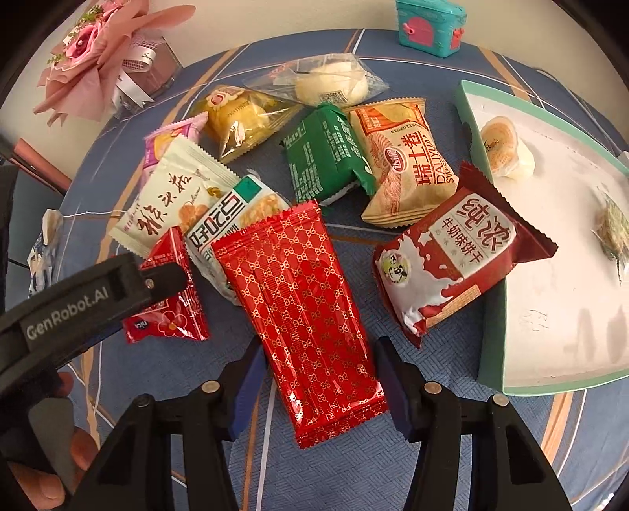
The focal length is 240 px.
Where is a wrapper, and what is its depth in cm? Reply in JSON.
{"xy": [280, 265], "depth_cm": 10.5}
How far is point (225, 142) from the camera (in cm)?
14.4
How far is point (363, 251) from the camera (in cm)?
13.6
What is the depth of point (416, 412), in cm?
6.4
